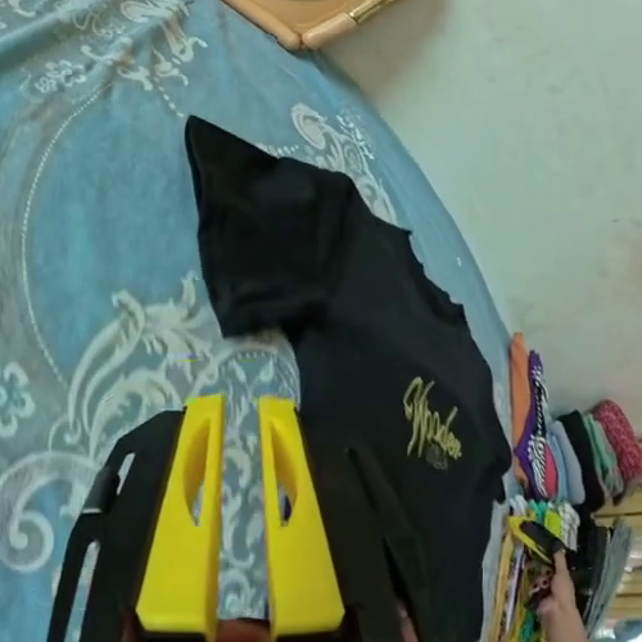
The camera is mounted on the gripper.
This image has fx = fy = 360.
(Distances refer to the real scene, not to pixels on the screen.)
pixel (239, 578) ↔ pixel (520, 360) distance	128.2 cm.
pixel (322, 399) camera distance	37.1 cm.
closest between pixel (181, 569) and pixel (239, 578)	Pixel (181, 569).
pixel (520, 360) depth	123.7 cm.
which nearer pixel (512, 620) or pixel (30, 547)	Pixel (30, 547).
